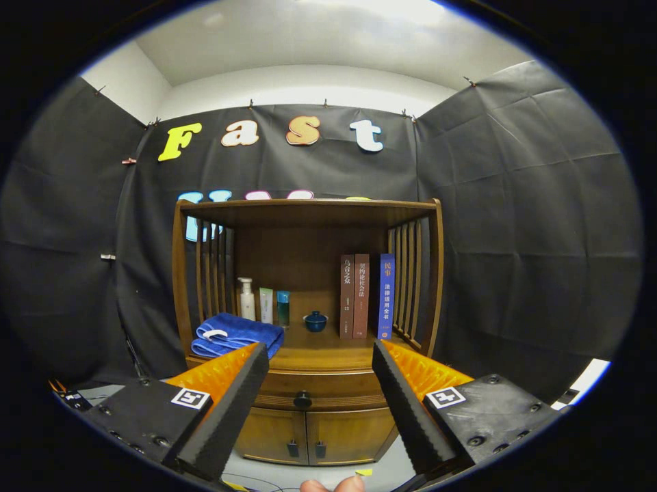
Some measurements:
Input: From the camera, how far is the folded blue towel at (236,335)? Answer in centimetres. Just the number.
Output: 43.0
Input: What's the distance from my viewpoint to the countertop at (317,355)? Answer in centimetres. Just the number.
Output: 45.7
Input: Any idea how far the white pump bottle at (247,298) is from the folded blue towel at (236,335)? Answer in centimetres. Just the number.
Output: 19.6
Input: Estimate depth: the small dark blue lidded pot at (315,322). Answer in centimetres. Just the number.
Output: 60.7
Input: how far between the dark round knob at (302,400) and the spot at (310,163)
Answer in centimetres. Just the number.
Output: 121.5
